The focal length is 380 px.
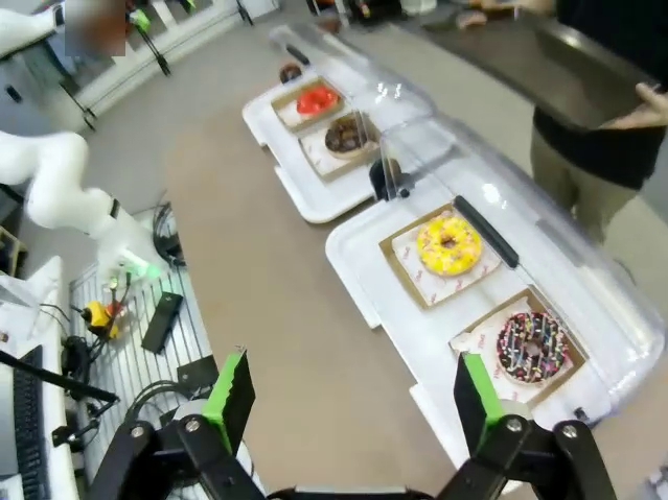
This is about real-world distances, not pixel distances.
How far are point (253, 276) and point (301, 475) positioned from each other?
336 millimetres

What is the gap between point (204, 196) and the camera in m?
0.792

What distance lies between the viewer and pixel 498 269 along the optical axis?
515 mm

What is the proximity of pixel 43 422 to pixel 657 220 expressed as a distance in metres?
2.380

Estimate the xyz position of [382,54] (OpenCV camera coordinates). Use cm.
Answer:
(34.6, -141.9, 249.4)

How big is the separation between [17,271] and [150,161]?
166.4 cm

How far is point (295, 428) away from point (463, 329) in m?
0.264

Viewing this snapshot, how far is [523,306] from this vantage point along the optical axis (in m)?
0.457

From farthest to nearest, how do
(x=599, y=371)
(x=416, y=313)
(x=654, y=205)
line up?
1. (x=654, y=205)
2. (x=416, y=313)
3. (x=599, y=371)

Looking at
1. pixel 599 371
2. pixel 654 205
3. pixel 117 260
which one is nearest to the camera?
pixel 599 371

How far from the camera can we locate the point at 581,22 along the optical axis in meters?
0.465

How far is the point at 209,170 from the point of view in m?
0.838

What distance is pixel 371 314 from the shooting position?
0.517 m

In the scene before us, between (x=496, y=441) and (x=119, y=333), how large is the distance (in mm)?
983

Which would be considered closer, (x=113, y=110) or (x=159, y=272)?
(x=159, y=272)

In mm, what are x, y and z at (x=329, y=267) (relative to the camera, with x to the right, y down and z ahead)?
(-7, 28, 605)

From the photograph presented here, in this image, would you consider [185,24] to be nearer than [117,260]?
No

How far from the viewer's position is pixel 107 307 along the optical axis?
864 millimetres

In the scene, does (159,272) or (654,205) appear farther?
(654,205)

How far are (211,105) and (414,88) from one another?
257.1 cm

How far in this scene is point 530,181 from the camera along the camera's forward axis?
403mm

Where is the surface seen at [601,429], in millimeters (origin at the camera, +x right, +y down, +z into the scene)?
(342, 227, 359)

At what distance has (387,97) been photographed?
53.6 centimetres
